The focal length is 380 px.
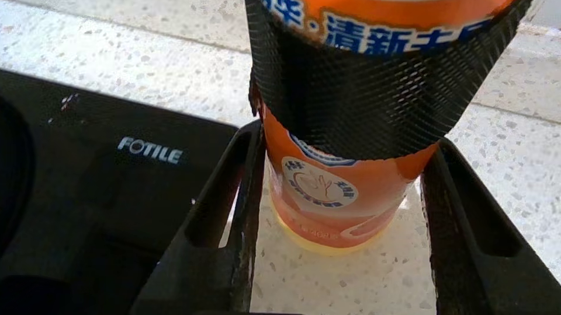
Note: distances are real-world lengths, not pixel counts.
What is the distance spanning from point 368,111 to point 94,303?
137mm

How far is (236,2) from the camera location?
204 millimetres

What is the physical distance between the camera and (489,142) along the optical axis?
188 millimetres

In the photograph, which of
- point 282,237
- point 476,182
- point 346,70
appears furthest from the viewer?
point 282,237

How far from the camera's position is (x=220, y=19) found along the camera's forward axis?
0.215 m

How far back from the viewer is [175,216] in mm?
172

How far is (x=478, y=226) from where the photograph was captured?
3.68 inches

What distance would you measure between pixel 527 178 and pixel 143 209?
0.182 m

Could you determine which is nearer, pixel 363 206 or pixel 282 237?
pixel 363 206

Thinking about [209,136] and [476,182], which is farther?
[209,136]

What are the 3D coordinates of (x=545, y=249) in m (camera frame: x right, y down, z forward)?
(0.118, 0.041, 0.161)

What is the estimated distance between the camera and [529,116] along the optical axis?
0.196 metres

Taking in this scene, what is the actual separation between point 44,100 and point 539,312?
0.227 metres

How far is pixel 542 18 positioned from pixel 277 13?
0.173m

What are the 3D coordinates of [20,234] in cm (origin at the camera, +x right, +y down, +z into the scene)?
(-11.0, 3.3, 16.7)

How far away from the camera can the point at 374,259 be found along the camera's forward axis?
16.4 cm

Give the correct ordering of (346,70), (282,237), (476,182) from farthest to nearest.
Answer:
1. (282,237)
2. (476,182)
3. (346,70)

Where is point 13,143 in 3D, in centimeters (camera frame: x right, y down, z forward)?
(-12.9, -0.7, 19.0)

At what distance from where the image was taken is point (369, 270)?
162mm

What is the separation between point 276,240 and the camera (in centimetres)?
16.9

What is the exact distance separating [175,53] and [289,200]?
0.138m

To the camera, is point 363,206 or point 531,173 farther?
point 531,173

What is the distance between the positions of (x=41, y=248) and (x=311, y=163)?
0.131 meters
